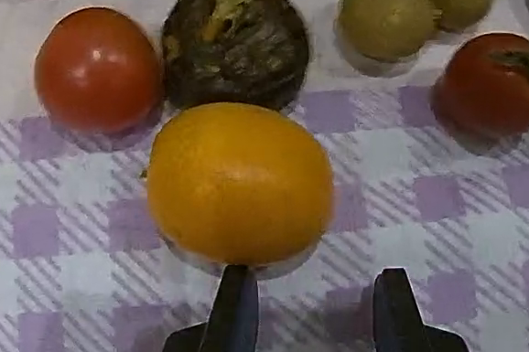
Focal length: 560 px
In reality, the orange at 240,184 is 3.9 cm wide.
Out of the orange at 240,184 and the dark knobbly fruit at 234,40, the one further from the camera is the dark knobbly fruit.
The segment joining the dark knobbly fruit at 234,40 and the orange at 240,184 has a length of 3.8 cm.
